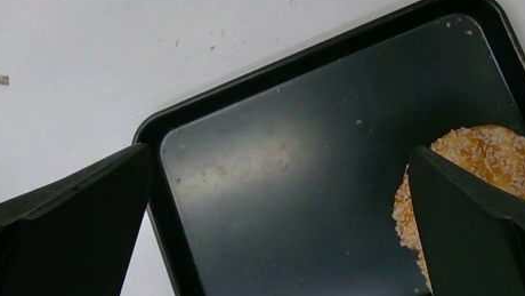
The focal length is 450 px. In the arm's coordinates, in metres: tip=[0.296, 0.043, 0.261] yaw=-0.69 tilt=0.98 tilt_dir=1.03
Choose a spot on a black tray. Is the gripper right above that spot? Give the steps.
Black tray: pixel (281, 164)
Spot straight below the gripper: (354, 145)
Error right in the image ≈ -0.065 m
Error up in the image ≈ -0.016 m
Image right, in the arm's axes = (cos(yaw), sin(yaw)) = (cos(-0.69), sin(-0.69)) = (0.771, -0.637)
Image up, in the arm's axes = (-sin(yaw), cos(yaw)) = (0.637, 0.771)
Move = error right × image right + error up × image up = -0.065 × (0.771, -0.637) + (-0.016) × (0.637, 0.771) = (-0.060, 0.029) m
New position = tip + move = (0.296, 0.043) + (-0.060, 0.029) = (0.236, 0.072) m
Length of the move = √((-0.060)² + 0.029²) = 0.067 m
Lined up (within 0.02 m)? 0.067 ≥ 0.02, so no
